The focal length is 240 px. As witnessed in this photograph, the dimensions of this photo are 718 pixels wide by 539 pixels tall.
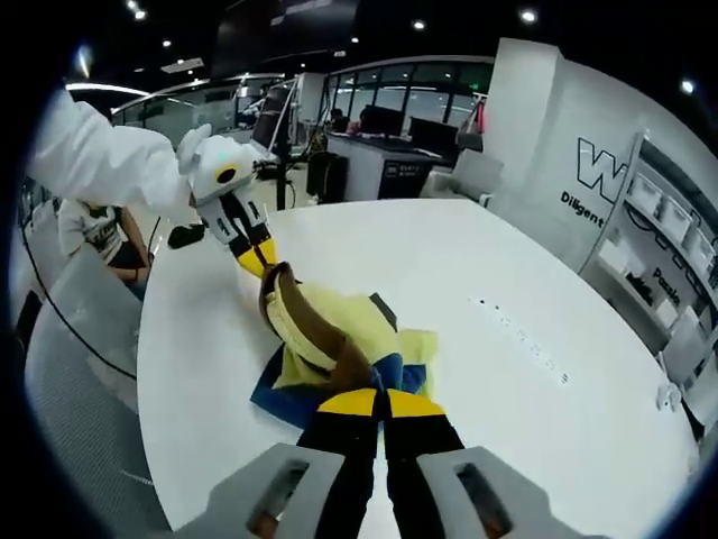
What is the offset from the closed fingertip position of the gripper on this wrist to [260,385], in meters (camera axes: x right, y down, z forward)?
(-0.134, 0.059, 0.092)

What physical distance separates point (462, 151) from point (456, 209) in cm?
184.2

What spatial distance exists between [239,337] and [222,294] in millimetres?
96

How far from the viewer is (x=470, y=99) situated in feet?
8.568

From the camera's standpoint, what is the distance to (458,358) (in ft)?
1.027

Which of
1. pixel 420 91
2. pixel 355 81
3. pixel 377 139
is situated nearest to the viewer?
pixel 377 139

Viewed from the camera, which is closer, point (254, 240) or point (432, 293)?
point (254, 240)

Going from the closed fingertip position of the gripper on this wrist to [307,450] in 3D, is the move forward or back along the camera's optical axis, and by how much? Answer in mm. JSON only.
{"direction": "back", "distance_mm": 73}

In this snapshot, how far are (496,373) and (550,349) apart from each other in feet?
0.542

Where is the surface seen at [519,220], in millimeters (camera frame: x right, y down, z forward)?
(671, -275, 908)

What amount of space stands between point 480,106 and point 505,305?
8.420 feet

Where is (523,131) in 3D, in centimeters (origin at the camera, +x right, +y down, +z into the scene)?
(150.6, -149.4, 166.5)

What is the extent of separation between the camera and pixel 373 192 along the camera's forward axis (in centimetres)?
223.2

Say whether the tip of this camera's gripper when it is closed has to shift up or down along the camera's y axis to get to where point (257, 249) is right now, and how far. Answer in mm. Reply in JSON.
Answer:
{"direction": "up", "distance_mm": 91}

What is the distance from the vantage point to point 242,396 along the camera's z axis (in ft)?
0.709

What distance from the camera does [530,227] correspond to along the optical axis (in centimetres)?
87.9

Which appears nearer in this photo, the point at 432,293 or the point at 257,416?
the point at 257,416

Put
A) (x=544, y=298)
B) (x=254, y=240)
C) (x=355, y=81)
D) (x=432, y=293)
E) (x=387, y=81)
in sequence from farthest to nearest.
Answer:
1. (x=355, y=81)
2. (x=387, y=81)
3. (x=544, y=298)
4. (x=432, y=293)
5. (x=254, y=240)

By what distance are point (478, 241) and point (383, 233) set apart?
0.294 m

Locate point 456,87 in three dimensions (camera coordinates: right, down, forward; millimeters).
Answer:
(1339, -3134, 2691)

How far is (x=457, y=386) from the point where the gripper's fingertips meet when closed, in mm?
198

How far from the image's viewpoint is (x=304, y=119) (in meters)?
4.731

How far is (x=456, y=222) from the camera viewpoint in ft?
2.384

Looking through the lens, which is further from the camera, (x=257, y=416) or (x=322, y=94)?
(x=322, y=94)

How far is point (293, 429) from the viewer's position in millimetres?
203

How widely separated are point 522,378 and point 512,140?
8.157ft

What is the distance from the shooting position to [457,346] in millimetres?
332
